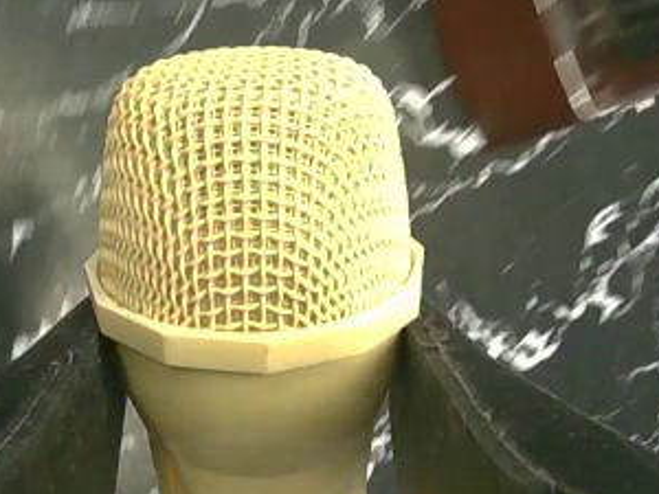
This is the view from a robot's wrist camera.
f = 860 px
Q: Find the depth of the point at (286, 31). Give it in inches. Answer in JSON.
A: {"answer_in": 14.5}
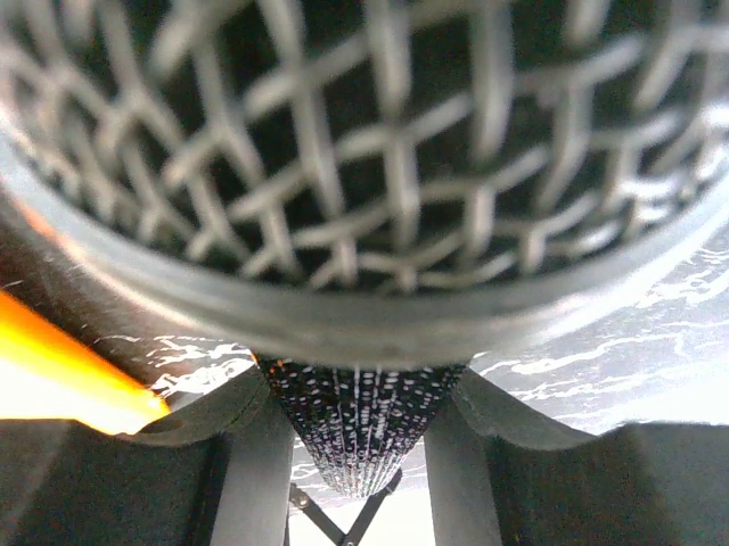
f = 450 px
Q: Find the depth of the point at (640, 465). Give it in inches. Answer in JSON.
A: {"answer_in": 1.3}
